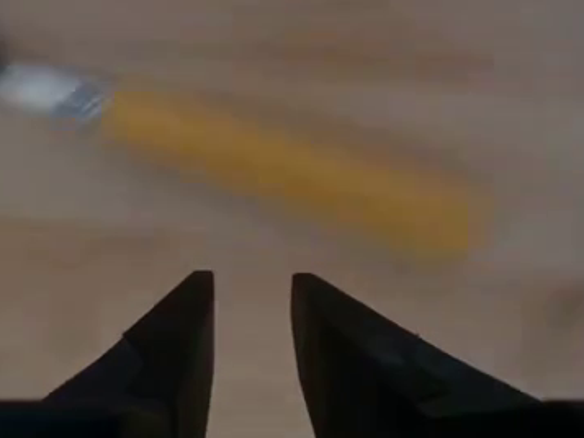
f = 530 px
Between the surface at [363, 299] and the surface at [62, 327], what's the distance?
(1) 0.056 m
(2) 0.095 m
(2) 0.095 m
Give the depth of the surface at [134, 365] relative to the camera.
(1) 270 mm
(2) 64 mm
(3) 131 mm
(2) 64 mm
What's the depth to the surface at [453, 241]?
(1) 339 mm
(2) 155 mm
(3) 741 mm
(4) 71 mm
(2) 155 mm
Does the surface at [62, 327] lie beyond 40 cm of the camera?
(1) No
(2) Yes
(1) No
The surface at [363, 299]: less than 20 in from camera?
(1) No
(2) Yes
(2) Yes
